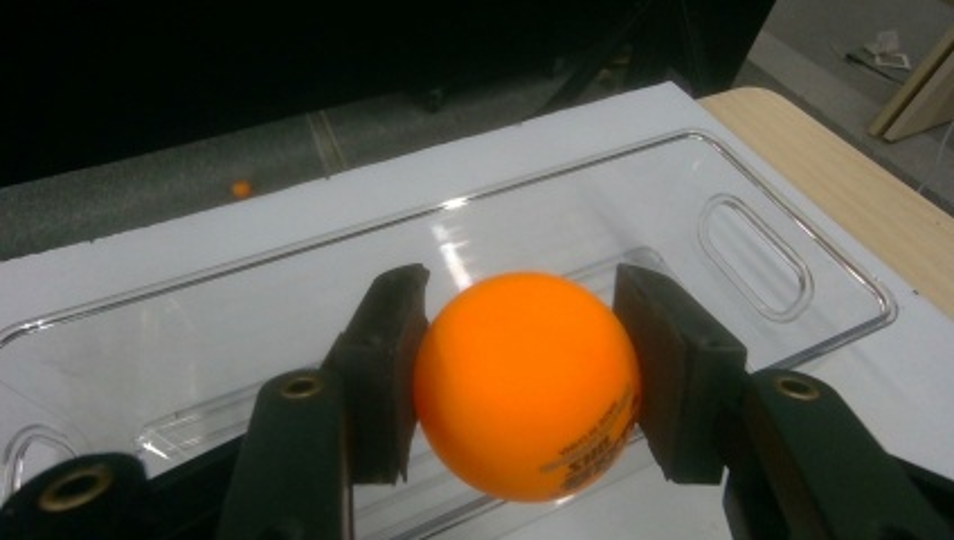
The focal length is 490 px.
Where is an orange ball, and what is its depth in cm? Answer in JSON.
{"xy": [527, 383], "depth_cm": 7.6}
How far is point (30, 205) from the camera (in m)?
1.144
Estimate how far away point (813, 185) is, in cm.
31.6
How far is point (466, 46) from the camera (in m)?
1.201
